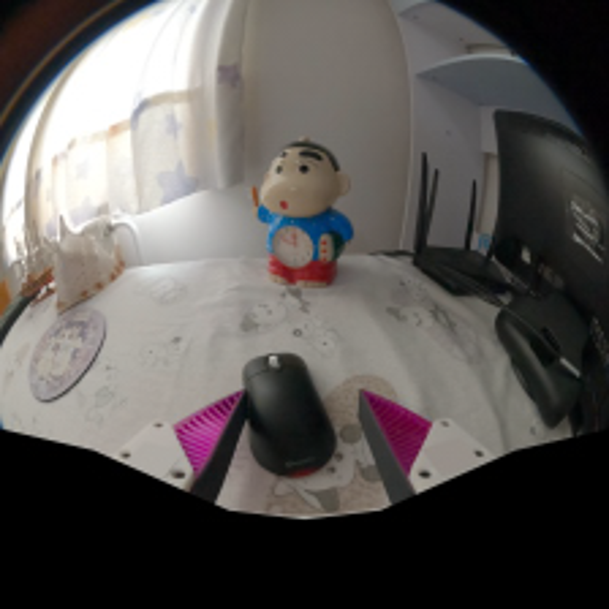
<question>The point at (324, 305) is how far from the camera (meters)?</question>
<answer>0.332 m</answer>
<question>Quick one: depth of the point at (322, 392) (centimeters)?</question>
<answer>21.6 cm</answer>
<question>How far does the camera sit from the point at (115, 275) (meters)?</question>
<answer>0.404 m</answer>
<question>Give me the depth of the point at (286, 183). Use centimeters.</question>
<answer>27.5 cm</answer>
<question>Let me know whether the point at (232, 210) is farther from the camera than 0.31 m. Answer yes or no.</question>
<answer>yes</answer>
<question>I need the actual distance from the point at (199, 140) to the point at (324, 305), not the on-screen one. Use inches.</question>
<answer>22.5 in</answer>
